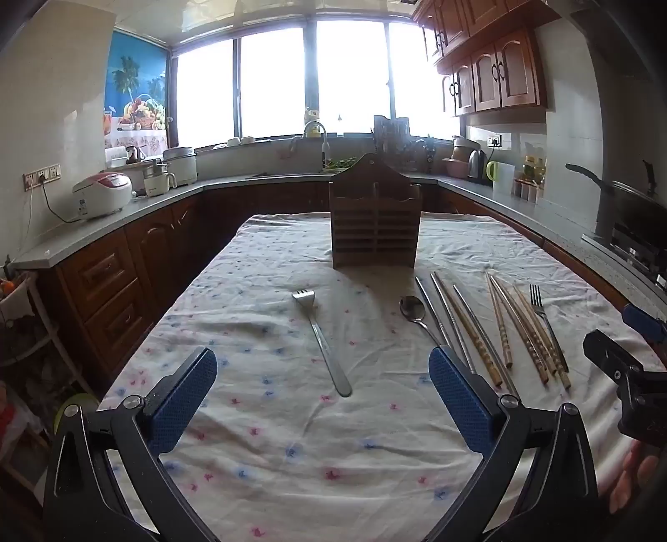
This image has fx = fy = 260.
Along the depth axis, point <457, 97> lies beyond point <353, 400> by 108 centimetres.
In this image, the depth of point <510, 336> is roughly 24 centimetres.
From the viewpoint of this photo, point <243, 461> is 14 centimetres away.
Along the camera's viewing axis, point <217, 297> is 34 centimetres out.
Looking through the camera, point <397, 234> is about 40 centimetres away.
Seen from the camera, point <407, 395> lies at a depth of 19 centimetres.
